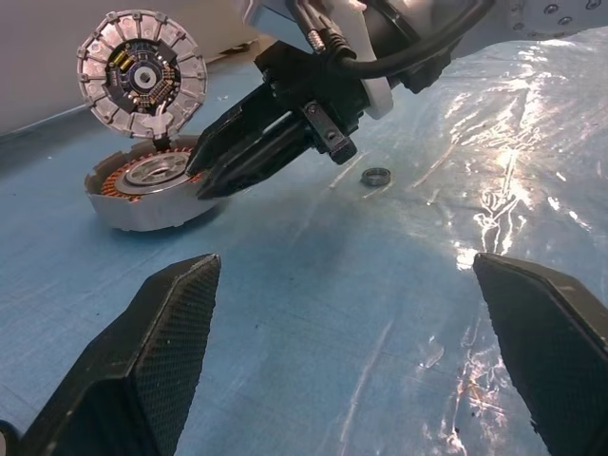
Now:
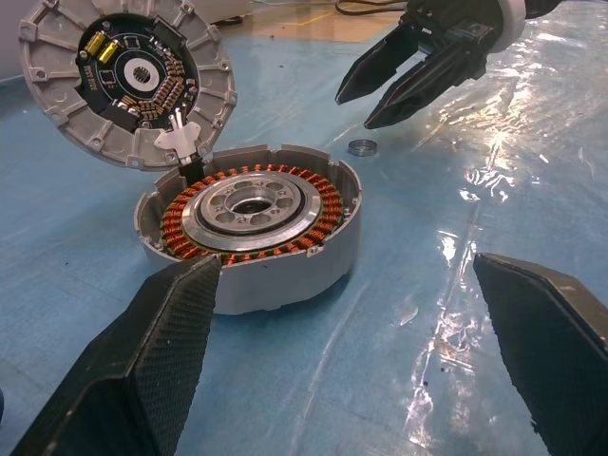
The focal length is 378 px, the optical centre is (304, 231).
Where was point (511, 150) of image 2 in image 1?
[526, 169]
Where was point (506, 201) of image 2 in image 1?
[525, 226]
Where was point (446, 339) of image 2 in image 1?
[474, 381]
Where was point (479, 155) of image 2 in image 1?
[494, 177]
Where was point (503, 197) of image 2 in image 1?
[522, 221]
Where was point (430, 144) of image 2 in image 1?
[444, 168]
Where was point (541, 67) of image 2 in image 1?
[550, 76]
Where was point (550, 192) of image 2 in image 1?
[570, 213]
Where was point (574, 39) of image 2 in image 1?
[583, 43]
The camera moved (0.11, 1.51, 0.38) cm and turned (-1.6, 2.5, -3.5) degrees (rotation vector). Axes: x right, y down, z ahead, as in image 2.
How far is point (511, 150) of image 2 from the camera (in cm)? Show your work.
Match in image 1: (526, 169)
Lens distortion: small
Corrected for the turn = (526, 169) rotated by (1.6, -2.5, 3.5) degrees = (509, 173)
Parallax in y = 173 - 150 = 23 px
Pixels from centre = 173 - 231 = -58 px
Depth = (focal length * move down - pixels from centre * move ahead) / parallax = (378 * 1.51 - (-58) * 0.38) / 23 = (570.78 - (-22.04)) / 23 = 592.82 / 23 = 25.8 cm
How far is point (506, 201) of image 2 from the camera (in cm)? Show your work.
Match in image 1: (525, 226)
Lens distortion: small
Corrected for the turn = (525, 226) rotated by (1.6, -2.5, 3.5) degrees = (504, 228)
Parallax in y = 228 - 201 = 27 px
Pixels from centre = 228 - 231 = -3 px
Depth = (focal length * move down - pixels from centre * move ahead) / parallax = (378 * 1.51 - (-3) * 0.38) / 27 = (570.78 - (-1.14)) / 27 = 571.92 / 27 = 21.2 cm
